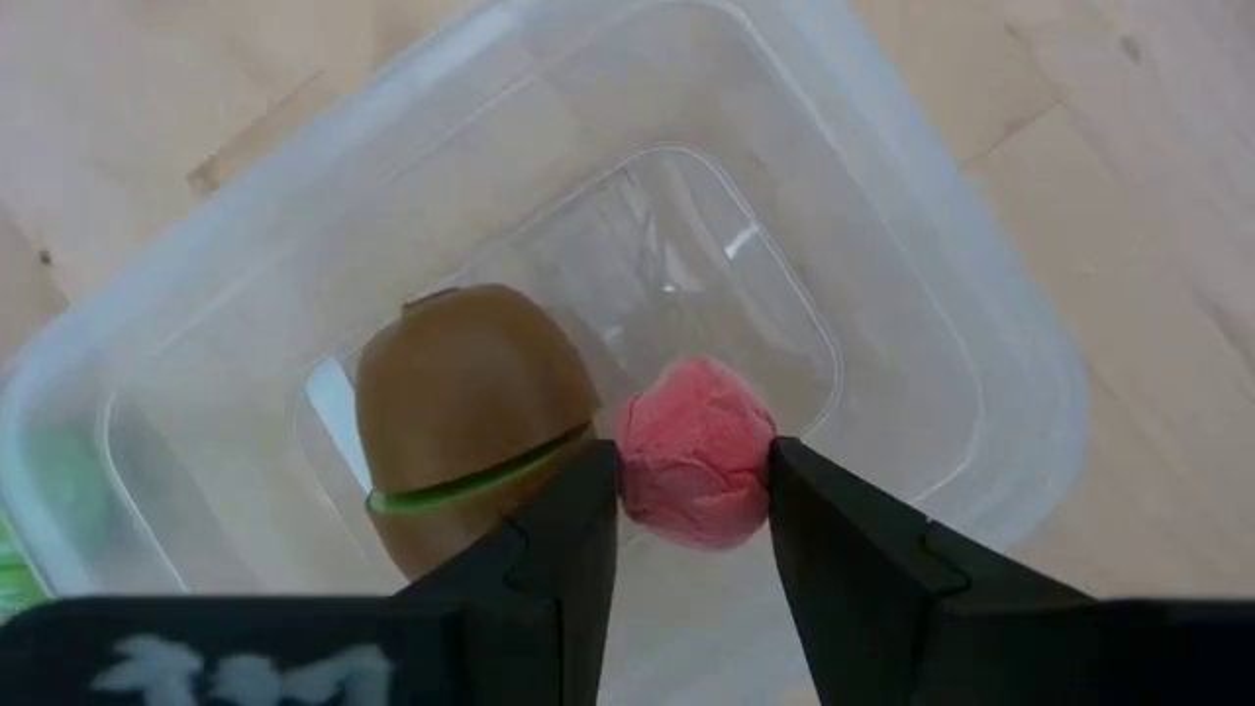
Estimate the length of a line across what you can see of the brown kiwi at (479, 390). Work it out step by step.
Actual size ≈ 4.5 cm
Opposite edges: (373, 482), (556, 325)
Size in pixels = √((556 − 373)² + (482 − 325)²) = 241 px
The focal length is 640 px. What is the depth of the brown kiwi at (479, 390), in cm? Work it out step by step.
Depth = focal length × actual size / size in pixels = 640 × 4.5 / 241 = 12.0 cm
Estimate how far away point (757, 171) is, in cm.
15.1
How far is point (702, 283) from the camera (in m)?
0.154
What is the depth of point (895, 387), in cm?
15.0
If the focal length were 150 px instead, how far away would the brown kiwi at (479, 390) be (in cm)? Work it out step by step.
Depth = focal length × actual size / size in pixels = 150 × 4.5 / 241 = 2.8 cm
